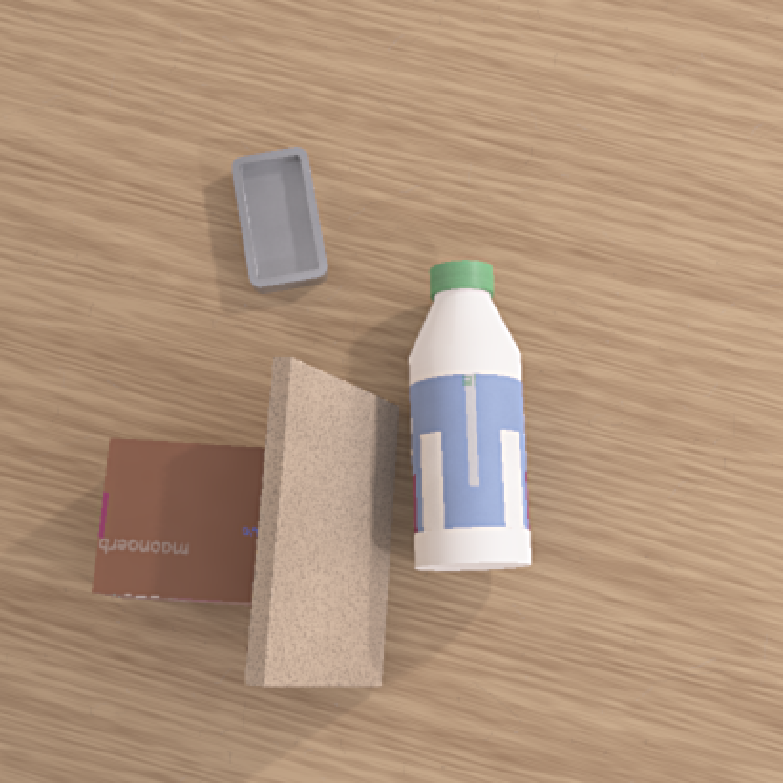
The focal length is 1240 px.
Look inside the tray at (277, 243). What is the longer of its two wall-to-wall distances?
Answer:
60 mm
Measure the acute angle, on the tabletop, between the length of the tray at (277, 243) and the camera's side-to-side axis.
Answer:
80 deg
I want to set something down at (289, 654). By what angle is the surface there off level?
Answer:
64 deg
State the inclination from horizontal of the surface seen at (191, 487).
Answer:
0 deg
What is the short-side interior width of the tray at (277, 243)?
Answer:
30 mm
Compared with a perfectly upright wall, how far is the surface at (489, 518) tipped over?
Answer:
75 deg
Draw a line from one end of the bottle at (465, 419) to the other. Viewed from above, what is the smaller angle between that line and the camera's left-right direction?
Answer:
88 deg
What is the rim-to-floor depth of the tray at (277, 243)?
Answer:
8 mm
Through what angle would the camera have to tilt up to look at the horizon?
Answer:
78 deg
